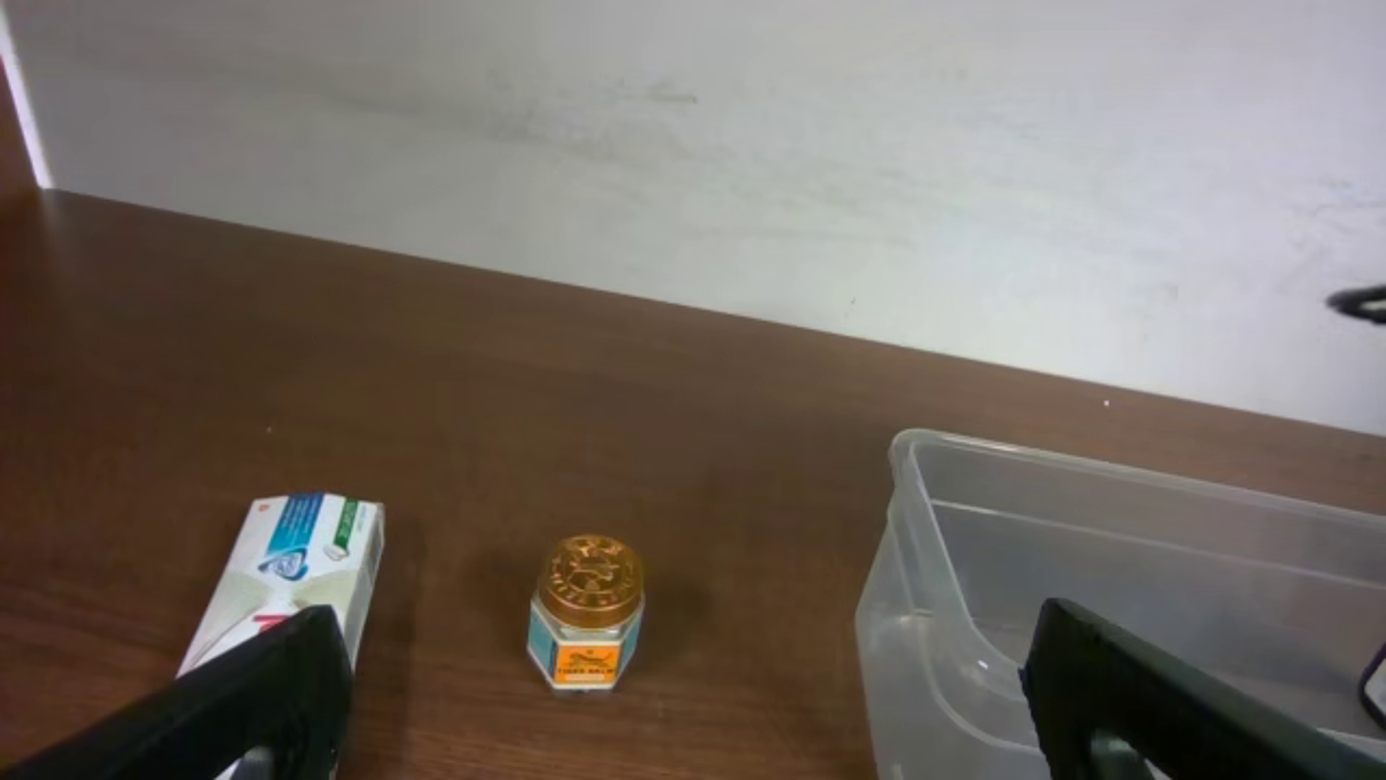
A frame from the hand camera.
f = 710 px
To grasp the small gold-lidded jar at column 590, row 594, the gripper must open about 4 cm.
Based on the photo, the length of the small gold-lidded jar at column 590, row 594 is estimated at 6 cm.
The small gold-lidded jar at column 590, row 594 lies at roughly 25 cm from the camera.
